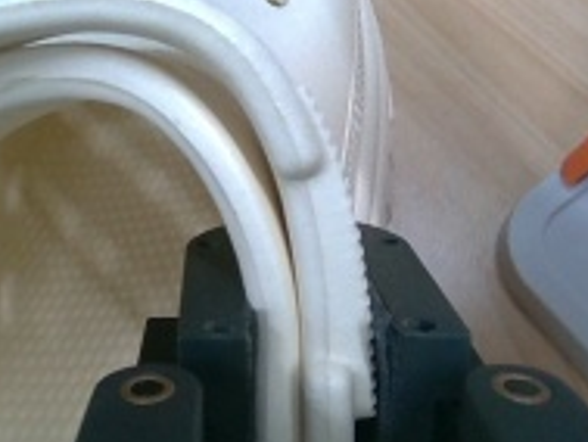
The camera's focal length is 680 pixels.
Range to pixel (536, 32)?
Approx. 0.235 m

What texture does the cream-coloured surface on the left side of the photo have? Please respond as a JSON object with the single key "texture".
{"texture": "small raised bumps"}

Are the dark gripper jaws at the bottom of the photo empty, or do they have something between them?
Something is between them

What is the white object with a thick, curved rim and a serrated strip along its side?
A clog-style shoe

